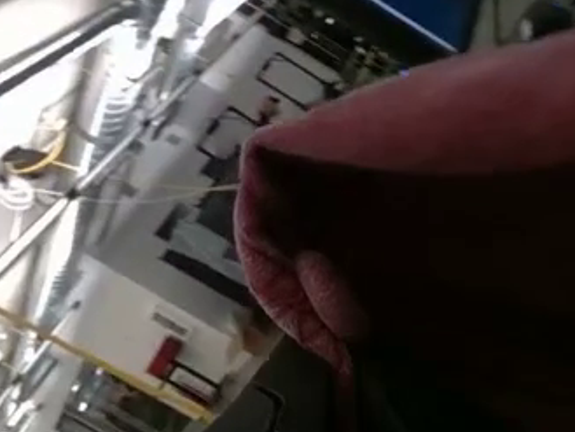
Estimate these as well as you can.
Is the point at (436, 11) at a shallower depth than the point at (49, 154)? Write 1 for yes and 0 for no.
1
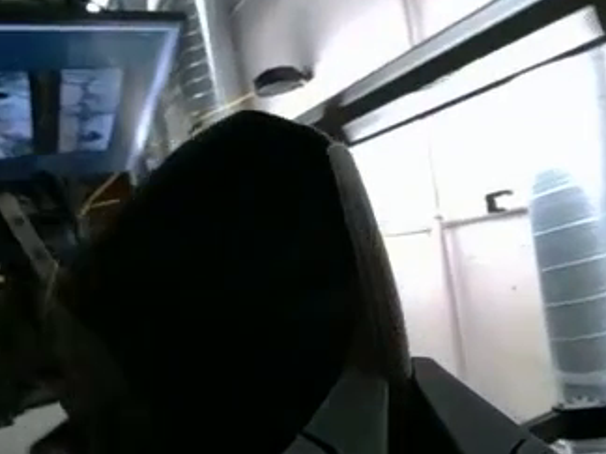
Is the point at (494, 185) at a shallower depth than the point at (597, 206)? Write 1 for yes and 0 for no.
0
